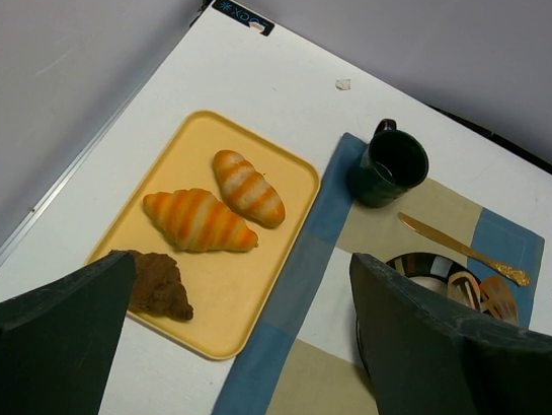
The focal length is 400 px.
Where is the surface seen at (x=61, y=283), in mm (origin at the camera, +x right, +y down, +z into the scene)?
(-59, 21, 106)

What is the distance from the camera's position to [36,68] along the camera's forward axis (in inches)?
16.54

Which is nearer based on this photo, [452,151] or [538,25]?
[538,25]

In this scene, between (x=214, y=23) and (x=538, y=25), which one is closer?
(x=538, y=25)

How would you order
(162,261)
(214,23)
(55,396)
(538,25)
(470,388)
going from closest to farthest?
(470,388) → (55,396) → (162,261) → (538,25) → (214,23)

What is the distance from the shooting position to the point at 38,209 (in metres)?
0.516

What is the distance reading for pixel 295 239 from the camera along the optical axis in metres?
0.557

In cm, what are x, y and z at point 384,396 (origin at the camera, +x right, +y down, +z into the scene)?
(3.0, 5.3, 11.1)

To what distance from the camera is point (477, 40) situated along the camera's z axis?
0.609 metres

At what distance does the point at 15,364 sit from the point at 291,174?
1.747 ft

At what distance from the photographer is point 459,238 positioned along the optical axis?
24.63 inches

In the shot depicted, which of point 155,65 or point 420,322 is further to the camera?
point 155,65

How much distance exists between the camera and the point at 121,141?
0.556 meters

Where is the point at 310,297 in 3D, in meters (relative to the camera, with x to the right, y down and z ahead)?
(0.046, 0.121, 0.534)

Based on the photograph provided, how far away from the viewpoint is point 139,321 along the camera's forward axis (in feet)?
1.552

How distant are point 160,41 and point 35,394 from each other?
65.2 centimetres

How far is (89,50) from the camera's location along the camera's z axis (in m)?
0.486

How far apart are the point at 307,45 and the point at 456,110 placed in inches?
11.37

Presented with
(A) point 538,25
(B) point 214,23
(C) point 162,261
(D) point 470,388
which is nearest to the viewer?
(D) point 470,388

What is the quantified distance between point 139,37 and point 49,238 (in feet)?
1.039

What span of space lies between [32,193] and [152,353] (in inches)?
10.55

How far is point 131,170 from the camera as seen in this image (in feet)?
1.782

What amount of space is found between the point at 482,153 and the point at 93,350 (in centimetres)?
73.3
